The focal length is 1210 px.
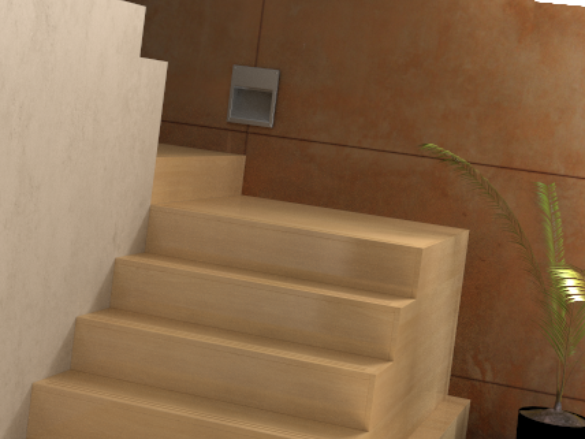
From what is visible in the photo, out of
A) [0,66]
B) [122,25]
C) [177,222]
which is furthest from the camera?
[177,222]

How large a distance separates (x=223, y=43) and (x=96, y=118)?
158 centimetres

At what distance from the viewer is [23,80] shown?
3552 millimetres

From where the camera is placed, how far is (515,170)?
202 inches

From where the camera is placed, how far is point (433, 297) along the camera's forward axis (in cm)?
461

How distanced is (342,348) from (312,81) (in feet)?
5.42

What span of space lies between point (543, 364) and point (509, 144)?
94 centimetres

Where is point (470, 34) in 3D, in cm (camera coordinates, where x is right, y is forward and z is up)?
(77, 516, 79)

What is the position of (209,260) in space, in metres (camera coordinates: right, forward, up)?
(-0.31, 4.51, -0.15)

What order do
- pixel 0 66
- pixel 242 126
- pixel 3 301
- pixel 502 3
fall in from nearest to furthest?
pixel 0 66 → pixel 3 301 → pixel 502 3 → pixel 242 126

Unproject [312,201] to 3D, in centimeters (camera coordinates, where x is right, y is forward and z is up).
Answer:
(9, 542, 8)

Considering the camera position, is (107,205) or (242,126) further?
(242,126)

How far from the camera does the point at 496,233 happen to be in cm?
518

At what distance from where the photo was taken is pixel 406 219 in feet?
17.4

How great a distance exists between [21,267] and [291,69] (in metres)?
2.05

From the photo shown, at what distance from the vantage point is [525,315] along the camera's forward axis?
16.9 ft

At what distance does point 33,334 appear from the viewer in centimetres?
386

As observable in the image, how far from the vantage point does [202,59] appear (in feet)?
18.2

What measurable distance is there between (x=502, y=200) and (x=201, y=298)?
61.2 inches

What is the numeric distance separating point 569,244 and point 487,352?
1.90ft

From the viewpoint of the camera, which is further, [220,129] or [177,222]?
[220,129]

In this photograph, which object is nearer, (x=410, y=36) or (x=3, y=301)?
(x=3, y=301)

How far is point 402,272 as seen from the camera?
14.1ft
